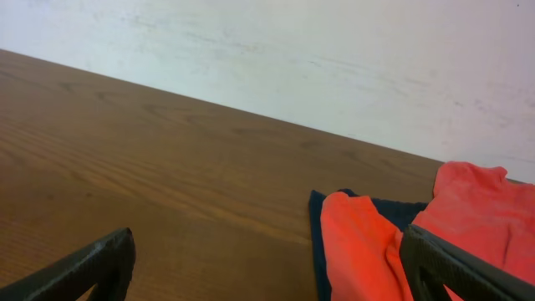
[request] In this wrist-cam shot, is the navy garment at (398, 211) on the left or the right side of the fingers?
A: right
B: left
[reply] A
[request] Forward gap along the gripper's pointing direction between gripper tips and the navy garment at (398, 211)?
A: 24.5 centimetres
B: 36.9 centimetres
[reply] A
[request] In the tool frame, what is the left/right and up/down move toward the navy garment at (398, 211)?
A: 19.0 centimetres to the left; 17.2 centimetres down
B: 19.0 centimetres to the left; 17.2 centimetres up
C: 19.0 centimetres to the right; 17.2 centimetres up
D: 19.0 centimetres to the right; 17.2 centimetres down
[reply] D
